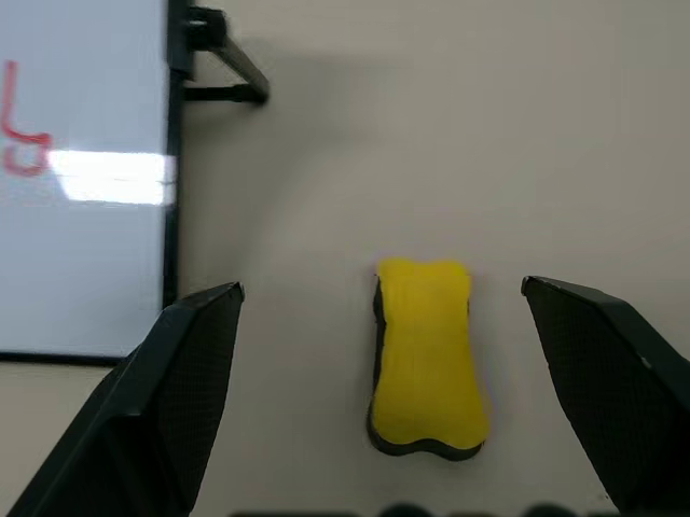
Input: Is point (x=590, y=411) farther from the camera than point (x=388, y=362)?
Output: No.
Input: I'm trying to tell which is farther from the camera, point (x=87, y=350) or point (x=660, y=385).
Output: point (x=87, y=350)
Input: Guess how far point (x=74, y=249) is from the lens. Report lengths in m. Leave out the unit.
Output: 0.158
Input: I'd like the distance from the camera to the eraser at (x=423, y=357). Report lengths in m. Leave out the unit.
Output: 0.148
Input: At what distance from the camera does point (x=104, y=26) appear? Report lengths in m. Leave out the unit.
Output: 0.153
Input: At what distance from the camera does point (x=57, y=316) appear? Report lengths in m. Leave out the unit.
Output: 0.159
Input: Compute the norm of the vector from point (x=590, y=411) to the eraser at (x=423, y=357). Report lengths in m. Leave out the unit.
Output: 0.073
